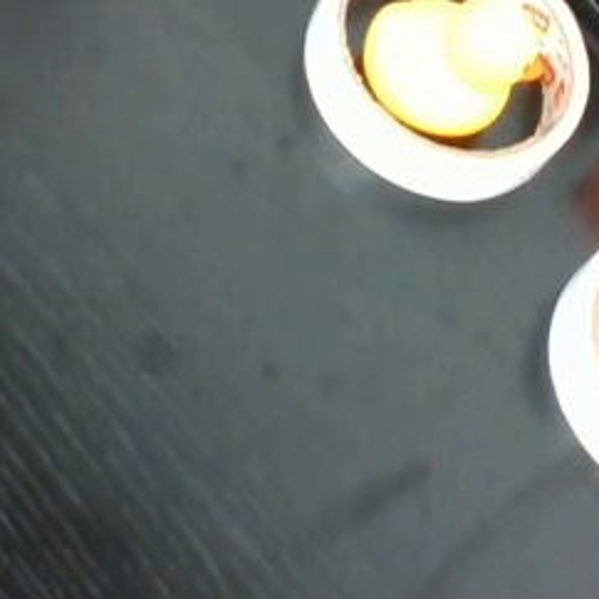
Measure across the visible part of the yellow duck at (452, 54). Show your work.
True span ~ 4.4 cm
Edge pixels: (452, 1), (452, 137)
Apparent span = 137 - 1 = 136 px
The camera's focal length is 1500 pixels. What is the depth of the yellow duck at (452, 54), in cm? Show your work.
Distance = focal length * true span / apparent span = 1500 * 4.4 / 136 = 48.5 cm
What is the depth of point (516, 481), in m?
0.46
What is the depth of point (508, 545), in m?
0.45
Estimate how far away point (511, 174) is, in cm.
48.7
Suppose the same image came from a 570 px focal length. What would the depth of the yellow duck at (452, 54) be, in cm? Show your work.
Distance = focal length * true span / apparent span = 570 * 4.4 / 136 = 18.4 cm
